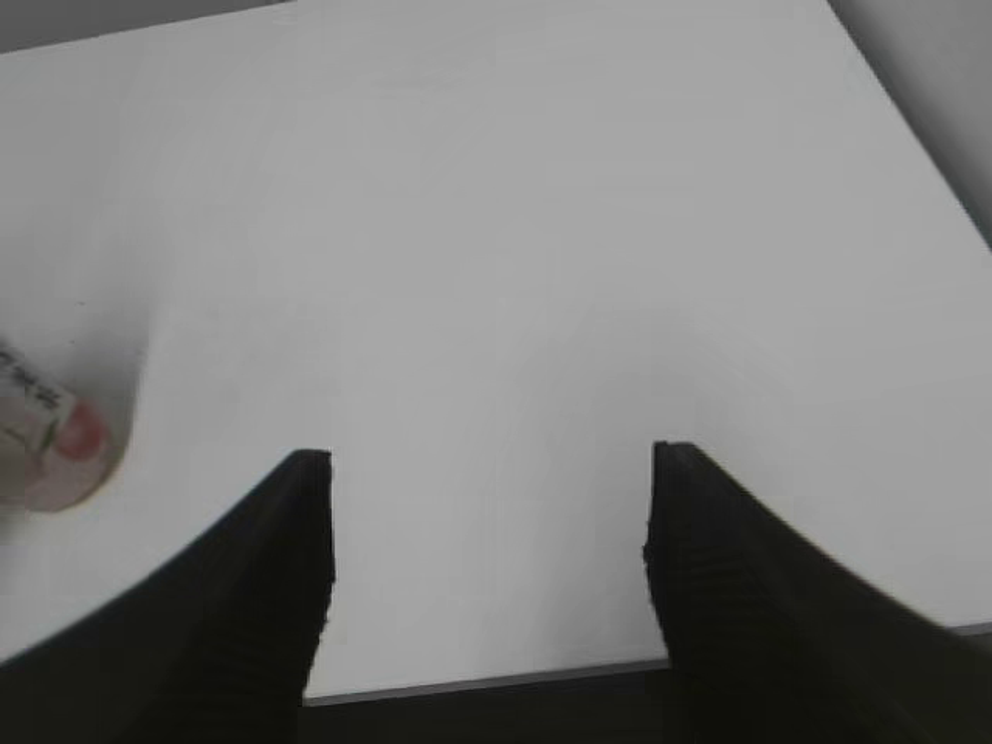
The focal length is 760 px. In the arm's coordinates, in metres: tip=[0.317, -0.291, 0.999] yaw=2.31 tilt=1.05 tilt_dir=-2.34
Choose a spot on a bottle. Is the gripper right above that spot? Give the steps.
Bottle: at (53, 434)
Where the gripper would land: (549, 740)
Error right in the image ≈ -0.235 m
Error up in the image ≈ 0.140 m
Image right, in the arm's axes = (cos(yaw), sin(yaw)) = (cos(2.31), sin(2.31)) = (-0.674, 0.739)
Image up, in the arm's axes = (-sin(yaw), cos(yaw)) = (-0.739, -0.674)
Move = error right * image right + error up * image up = -0.235 * (-0.674, 0.739) + 0.140 * (-0.739, -0.674) = (0.055, -0.268) m
New position = tip + move = (0.317, -0.291) + (0.055, -0.268) = (0.372, -0.559) m
Length of the move = sqrt(0.055^2 + (-0.268)^2) = 0.274 m
Lined up (within 0.02 m)? 0.274 >= 0.02, so no
